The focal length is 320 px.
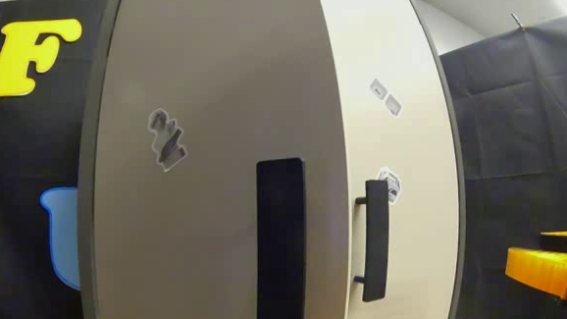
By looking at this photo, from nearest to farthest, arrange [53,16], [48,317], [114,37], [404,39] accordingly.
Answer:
[114,37], [404,39], [48,317], [53,16]

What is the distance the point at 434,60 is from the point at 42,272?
1.059m

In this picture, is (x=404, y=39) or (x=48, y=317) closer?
(x=404, y=39)

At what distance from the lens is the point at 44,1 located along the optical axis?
711 mm

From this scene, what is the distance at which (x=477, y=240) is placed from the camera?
102.5 centimetres

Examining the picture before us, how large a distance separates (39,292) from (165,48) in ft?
2.623

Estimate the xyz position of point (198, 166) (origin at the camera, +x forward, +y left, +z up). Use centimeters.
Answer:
(25.7, 7.1, -0.6)

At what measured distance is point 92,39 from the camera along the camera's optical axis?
784 millimetres

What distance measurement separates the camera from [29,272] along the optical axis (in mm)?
579

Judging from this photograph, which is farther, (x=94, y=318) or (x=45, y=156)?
(x=45, y=156)

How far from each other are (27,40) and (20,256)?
74.5 centimetres

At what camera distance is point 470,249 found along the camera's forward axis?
3.408ft

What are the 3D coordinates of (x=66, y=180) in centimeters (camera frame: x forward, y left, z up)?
(68.6, 57.1, -5.2)

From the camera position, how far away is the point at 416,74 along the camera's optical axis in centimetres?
45.7

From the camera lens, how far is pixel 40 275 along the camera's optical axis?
1.952ft

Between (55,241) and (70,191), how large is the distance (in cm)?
16.3

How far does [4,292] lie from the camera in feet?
1.689

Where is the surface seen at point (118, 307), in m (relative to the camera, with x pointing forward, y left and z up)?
(0.271, 0.174, -0.183)

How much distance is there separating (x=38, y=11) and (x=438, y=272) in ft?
4.277

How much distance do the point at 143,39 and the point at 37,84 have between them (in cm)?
64.8

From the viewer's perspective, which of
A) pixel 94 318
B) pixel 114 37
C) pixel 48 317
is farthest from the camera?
pixel 48 317

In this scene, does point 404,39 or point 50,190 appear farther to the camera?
point 50,190

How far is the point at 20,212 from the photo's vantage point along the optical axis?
0.598 m
